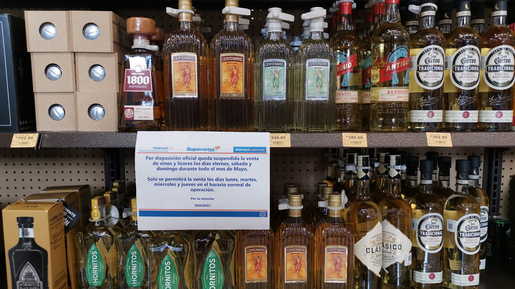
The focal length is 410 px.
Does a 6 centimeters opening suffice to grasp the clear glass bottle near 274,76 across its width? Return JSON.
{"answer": false}

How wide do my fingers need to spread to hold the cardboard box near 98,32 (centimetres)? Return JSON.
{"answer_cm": 8.6}

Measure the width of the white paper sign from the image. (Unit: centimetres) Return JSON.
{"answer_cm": 28.1}

